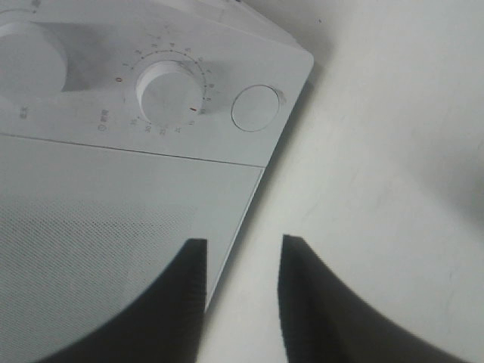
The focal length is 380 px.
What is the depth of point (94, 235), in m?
0.280
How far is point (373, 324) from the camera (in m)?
0.072
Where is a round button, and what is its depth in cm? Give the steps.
Location: (256, 108)
Endpoints: (255, 85), (255, 131)
Apparent size = 131 - 85 = 46 px
Real size ≈ 3.4 cm
Distance from the camera = focal length * real size / apparent size = 380 * 3.4 / 46 = 28.1 cm
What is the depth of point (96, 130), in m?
0.233
